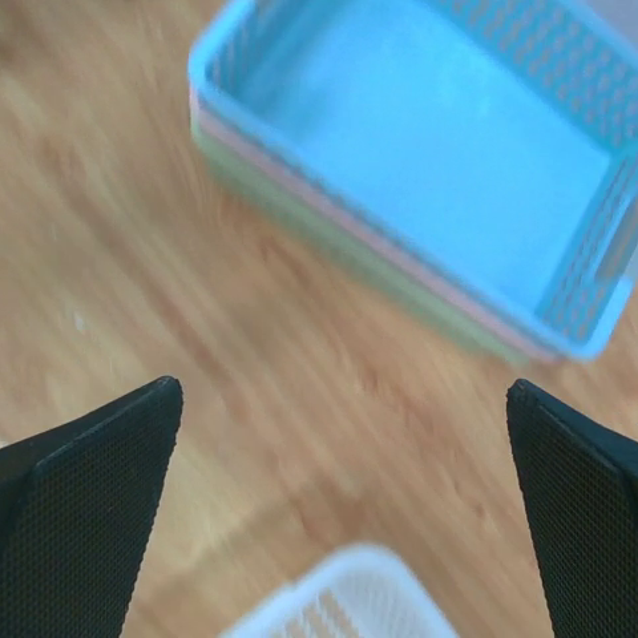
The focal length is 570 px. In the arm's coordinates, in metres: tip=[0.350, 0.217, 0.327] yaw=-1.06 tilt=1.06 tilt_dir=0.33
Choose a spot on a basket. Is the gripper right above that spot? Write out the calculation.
Basket: at (473, 118)
Spot straight below the gripper: (237, 402)
Gap right in the picture ≈ 0.166 m
Gap up in the picture ≈ 0.220 m
Picture right, in the arm's axes = (cos(yaw), sin(yaw)) = (cos(-1.06), sin(-1.06)) = (0.489, -0.872)
Picture up, in the arm's axes = (-sin(yaw), cos(yaw)) = (0.872, 0.489)
Move = gap right × picture right + gap up × picture up = 0.166 × (0.489, -0.872) + 0.220 × (0.872, 0.489) = (0.273, -0.037) m
Target = tip + move = (0.350, 0.217) + (0.273, -0.037) = (0.623, 0.180) m
Length of the move = √(0.273² + (-0.037)²) = 0.275 m
Lined up (within 0.02 m)? 0.275 ≥ 0.02, so no
